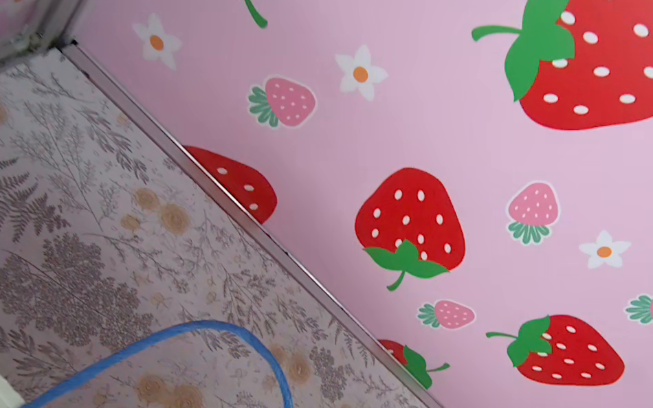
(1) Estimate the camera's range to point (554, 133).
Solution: 49 cm.
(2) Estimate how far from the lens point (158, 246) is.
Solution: 61 cm.
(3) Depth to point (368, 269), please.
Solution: 71 cm.
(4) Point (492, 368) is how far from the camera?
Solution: 73 cm.
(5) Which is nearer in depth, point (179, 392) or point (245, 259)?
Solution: Point (179, 392).
